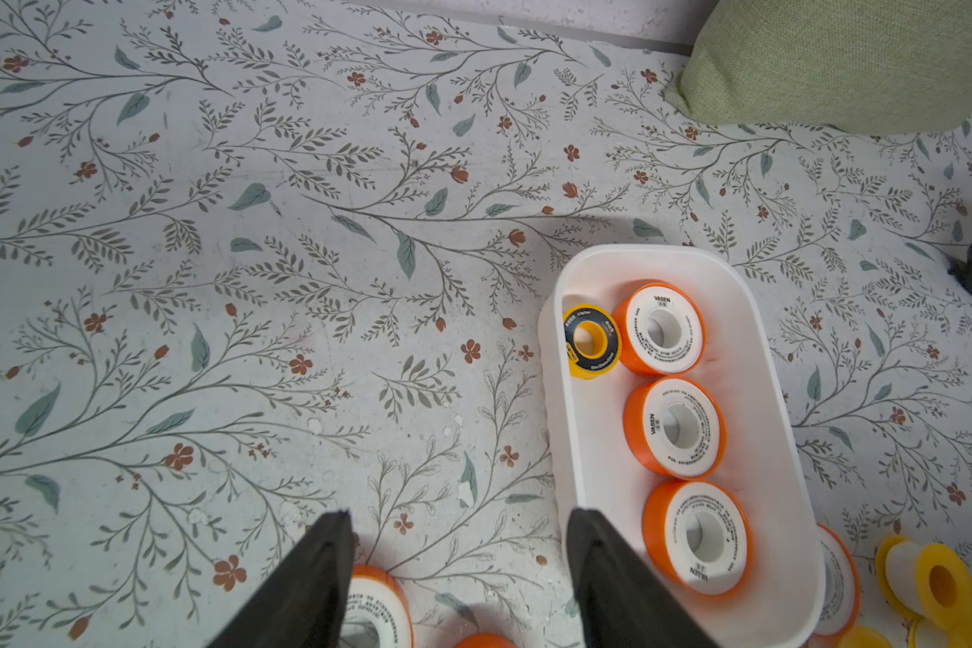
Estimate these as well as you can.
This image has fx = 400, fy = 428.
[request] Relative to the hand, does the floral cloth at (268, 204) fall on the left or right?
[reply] left
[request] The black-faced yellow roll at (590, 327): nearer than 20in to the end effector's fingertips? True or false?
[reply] True
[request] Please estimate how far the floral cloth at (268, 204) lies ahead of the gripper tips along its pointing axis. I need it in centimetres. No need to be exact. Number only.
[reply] 25
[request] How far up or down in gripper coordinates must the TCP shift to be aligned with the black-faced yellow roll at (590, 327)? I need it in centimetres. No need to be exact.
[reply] 7 down
